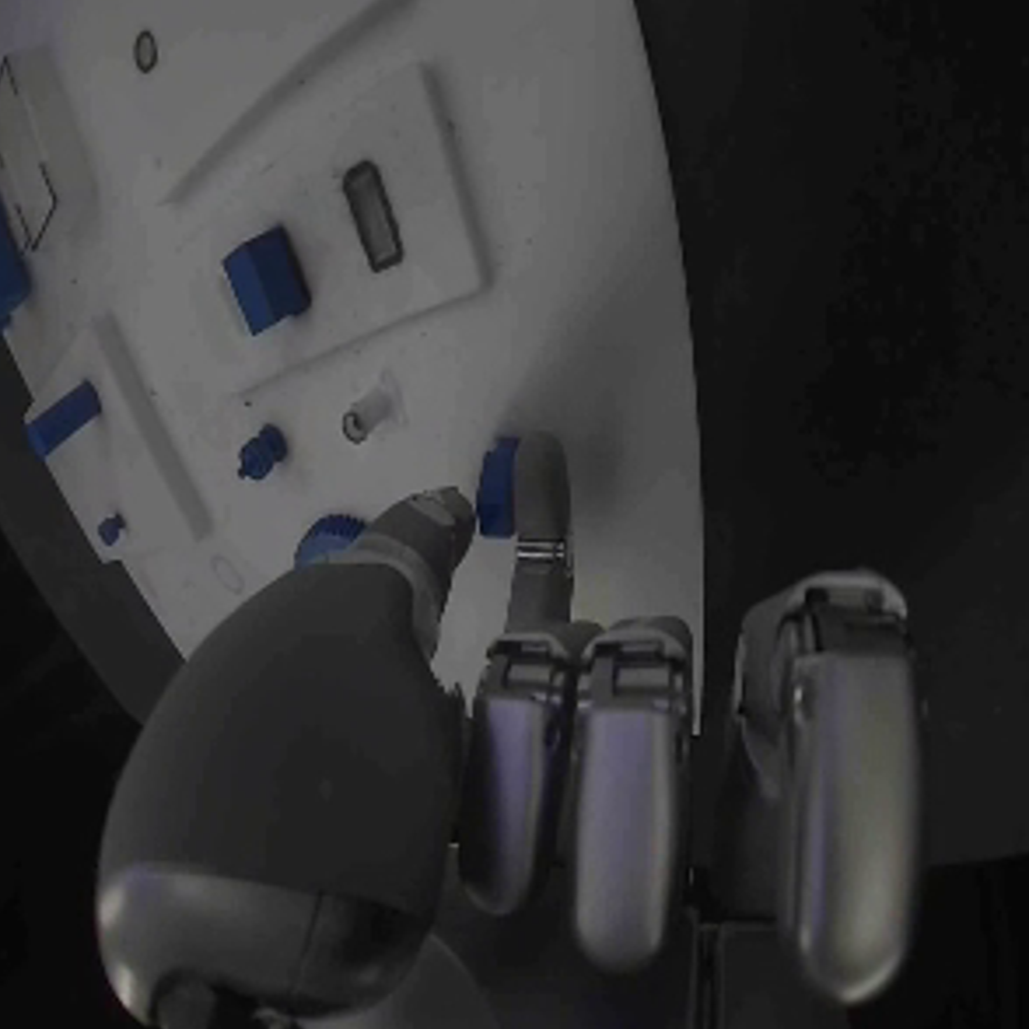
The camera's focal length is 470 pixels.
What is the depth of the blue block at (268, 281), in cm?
11.6
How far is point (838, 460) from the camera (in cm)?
11.4
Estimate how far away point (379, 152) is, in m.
0.105
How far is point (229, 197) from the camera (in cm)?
13.6
